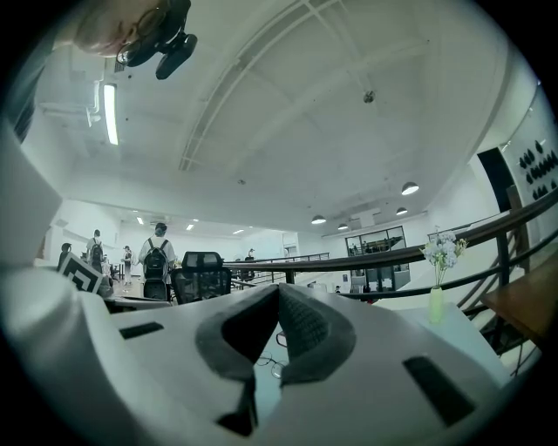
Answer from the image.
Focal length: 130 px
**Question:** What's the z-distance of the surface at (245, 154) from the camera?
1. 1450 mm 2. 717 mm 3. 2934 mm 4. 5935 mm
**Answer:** 3

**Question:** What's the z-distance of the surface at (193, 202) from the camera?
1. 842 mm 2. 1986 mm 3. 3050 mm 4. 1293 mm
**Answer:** 3

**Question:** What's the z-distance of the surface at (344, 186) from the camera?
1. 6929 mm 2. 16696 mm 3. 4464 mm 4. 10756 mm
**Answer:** 3

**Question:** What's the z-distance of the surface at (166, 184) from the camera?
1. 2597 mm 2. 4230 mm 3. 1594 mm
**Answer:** 1

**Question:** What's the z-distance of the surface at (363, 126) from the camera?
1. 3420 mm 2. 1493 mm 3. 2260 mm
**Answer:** 3

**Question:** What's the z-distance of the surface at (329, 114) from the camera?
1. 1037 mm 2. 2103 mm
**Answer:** 2

